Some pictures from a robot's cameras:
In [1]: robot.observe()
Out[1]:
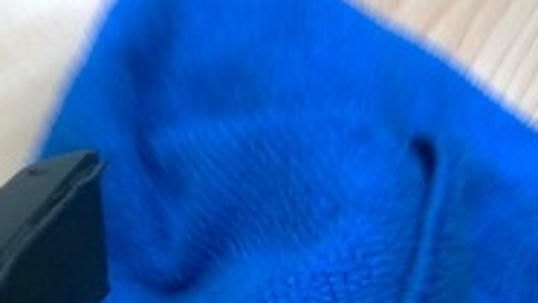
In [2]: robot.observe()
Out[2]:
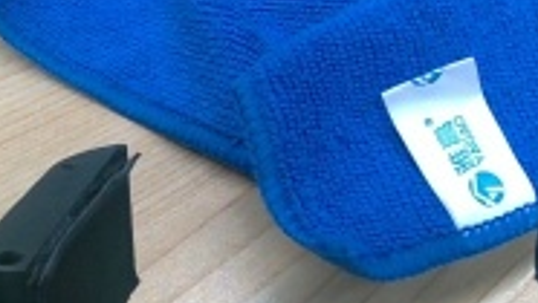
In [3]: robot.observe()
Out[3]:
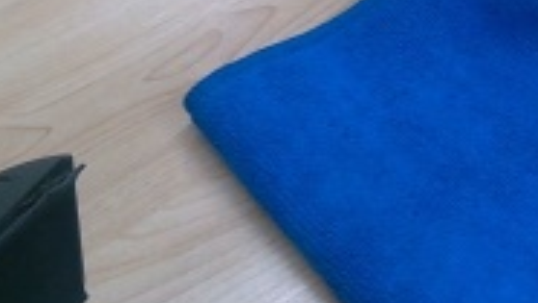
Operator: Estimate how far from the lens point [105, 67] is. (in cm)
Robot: 23.1 centimetres.
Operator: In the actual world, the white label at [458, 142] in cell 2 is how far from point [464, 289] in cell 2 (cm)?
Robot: 3.4 centimetres.
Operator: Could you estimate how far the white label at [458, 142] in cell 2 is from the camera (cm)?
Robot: 15.0 centimetres.
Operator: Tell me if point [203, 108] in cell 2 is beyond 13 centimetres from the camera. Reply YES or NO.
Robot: YES.
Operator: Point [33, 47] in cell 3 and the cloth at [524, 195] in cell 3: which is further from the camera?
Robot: Point [33, 47] in cell 3.
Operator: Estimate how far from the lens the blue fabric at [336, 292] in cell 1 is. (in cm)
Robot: 11.3 centimetres.
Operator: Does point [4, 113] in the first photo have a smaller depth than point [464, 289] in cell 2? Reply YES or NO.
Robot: NO.
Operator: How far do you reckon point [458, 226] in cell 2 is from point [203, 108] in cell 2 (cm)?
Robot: 7.1 centimetres.
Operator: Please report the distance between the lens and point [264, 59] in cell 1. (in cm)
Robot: 16.6 centimetres.
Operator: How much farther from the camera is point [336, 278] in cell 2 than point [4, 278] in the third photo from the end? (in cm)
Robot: 8.0 centimetres.
